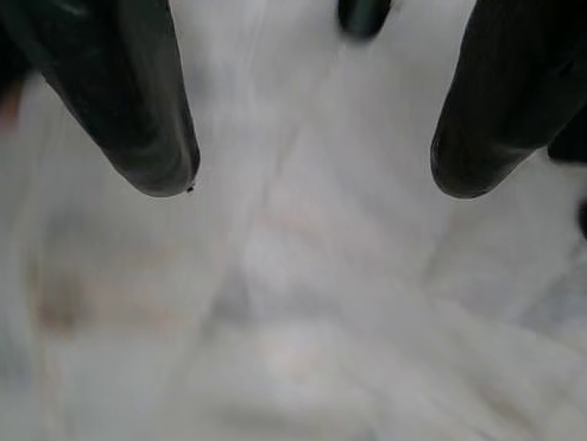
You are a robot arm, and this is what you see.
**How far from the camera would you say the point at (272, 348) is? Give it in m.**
It's roughly 0.776 m from the lens.

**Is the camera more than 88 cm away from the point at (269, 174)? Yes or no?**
No

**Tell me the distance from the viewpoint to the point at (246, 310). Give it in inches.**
That's 29.9 in.

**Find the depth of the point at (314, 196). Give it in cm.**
Close to 70.9 cm.

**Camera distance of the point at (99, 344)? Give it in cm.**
78.6 cm or so.

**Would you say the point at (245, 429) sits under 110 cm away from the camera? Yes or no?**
Yes

